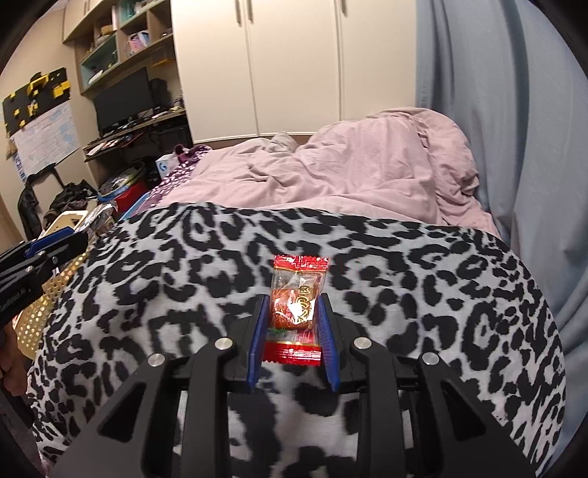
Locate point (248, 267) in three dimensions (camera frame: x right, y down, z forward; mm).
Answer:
(-46, 25, 228)

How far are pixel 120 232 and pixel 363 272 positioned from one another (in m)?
0.364

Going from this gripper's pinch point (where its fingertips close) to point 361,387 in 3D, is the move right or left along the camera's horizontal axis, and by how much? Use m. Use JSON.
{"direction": "right", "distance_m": 0.022}

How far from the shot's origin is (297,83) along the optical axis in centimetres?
92.6

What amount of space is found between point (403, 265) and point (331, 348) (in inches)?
6.82

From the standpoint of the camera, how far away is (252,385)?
0.064 meters

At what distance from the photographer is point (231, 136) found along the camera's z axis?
1.187 metres

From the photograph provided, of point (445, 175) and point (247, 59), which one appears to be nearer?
point (445, 175)

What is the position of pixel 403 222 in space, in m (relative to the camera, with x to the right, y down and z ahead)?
(0.142, -0.026, 0.268)

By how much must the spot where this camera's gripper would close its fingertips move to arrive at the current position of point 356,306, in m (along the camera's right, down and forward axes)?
(0.054, 0.019, 0.058)

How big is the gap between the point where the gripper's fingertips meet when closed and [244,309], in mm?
80

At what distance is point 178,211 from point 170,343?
22.1 centimetres

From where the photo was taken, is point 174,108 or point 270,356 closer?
point 270,356

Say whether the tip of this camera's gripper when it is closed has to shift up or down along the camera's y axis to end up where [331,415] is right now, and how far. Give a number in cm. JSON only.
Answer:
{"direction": "down", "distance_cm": 8.3}

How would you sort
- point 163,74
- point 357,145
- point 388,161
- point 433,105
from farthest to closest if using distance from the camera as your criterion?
point 163,74, point 433,105, point 357,145, point 388,161

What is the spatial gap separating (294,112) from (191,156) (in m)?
0.679

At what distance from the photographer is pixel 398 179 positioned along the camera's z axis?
559 millimetres

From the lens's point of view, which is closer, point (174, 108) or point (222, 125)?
point (222, 125)

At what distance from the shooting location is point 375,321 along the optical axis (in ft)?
0.572

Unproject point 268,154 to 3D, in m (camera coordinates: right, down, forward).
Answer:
(-0.096, -0.332, 0.802)

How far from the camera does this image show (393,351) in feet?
0.498

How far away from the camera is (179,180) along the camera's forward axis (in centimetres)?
101.9

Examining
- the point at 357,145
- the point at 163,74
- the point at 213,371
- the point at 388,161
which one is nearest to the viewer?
the point at 213,371

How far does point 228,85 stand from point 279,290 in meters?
1.260

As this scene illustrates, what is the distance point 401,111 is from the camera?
0.843m

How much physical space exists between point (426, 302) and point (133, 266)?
335 mm

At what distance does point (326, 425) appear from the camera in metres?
0.116
